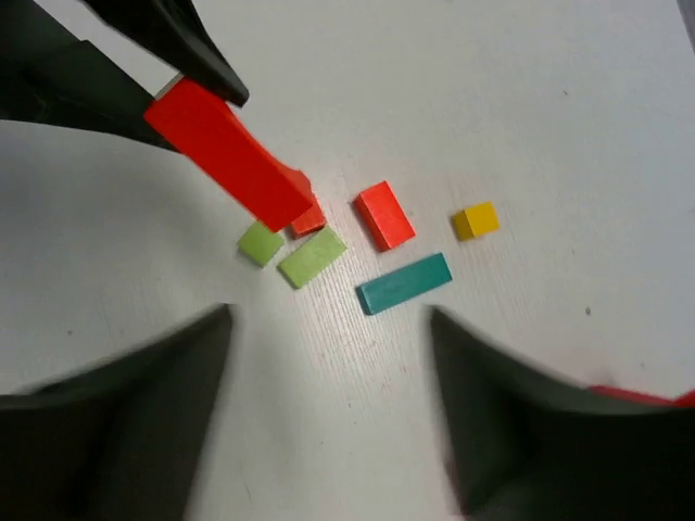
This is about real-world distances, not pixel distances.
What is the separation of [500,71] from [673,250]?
0.794 ft

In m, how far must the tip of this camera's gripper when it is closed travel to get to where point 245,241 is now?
0.176

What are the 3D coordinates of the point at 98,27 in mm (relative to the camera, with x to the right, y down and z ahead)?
(-194, -186, 326)

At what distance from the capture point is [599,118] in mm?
408

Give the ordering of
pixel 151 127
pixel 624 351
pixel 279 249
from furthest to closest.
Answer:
pixel 624 351, pixel 279 249, pixel 151 127

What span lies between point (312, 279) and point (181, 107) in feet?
0.632

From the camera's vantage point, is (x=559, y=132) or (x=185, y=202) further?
(x=559, y=132)

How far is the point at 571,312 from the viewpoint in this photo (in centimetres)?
38.0

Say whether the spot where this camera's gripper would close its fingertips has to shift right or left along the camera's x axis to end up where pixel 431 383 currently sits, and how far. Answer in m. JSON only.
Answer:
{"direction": "right", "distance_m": 0.022}

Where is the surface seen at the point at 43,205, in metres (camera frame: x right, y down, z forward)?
(-0.222, -0.045, 0.307)

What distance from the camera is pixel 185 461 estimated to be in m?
0.072

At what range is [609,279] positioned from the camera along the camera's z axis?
39.2 cm

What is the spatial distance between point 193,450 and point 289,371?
257 mm

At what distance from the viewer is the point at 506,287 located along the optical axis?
1.216ft

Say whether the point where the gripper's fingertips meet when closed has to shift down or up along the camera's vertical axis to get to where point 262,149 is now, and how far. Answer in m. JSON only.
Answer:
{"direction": "up", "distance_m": 0.067}

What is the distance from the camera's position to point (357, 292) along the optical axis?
0.344m

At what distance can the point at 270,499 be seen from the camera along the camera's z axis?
31.6cm

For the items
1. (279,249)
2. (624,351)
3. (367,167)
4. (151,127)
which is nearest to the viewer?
(151,127)

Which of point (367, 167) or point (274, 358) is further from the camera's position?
point (367, 167)

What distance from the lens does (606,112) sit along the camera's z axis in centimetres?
41.1

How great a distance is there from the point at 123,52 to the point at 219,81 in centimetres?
22.9

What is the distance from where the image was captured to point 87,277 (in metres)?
0.308

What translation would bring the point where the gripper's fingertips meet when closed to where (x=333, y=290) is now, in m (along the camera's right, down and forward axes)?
(-0.005, 0.002, 0.192)

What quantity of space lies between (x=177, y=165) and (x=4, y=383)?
194 mm

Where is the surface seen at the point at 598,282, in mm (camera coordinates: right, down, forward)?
(232, 15, 389)

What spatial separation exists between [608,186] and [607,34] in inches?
6.19

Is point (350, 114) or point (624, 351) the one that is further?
point (624, 351)
